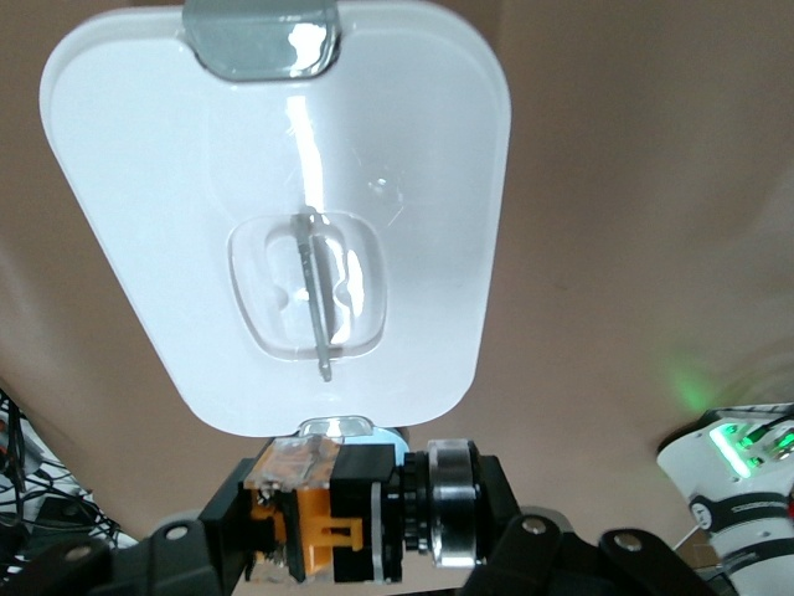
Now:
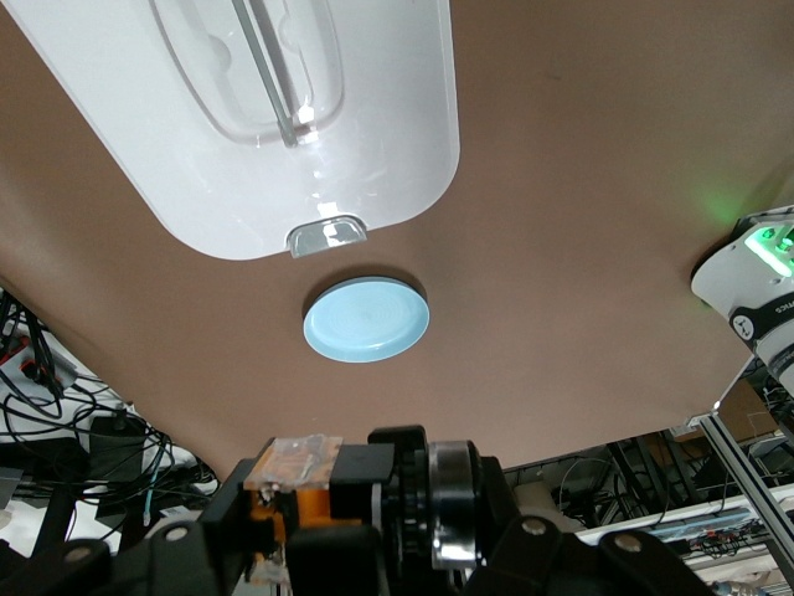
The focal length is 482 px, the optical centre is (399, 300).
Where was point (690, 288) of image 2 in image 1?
[655, 460]
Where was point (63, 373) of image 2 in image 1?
[29, 459]
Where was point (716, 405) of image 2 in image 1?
hidden
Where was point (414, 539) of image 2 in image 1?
moved
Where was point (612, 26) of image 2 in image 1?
[617, 258]
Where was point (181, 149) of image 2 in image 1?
[222, 355]
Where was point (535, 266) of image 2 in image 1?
[516, 425]
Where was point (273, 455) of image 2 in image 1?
on the gripper
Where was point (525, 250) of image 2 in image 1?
[509, 411]
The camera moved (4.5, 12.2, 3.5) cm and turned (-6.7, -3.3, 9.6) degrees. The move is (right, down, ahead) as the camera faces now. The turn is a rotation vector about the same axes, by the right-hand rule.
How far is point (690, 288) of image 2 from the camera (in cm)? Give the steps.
In image 1: (655, 460)
Lens distortion: small
With the camera's turn undone = (655, 460) rotated by (6.7, 3.3, -9.6) degrees = (703, 357)
Shift in y = 357 - 288 = 69 px
Pixels from centre = 357 - 300 = 57 px
Depth = (focal length · move down - pixels from centre · move ahead) / shift = (482 · 12.2 - 57 · 3.5) / 69 = (5880.4 - 199.5) / 69 = 5680.9 / 69 = 82.3 cm
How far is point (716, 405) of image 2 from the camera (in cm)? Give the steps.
In image 1: hidden, so can't triangulate
Estimated depth ≈ 125.5 cm
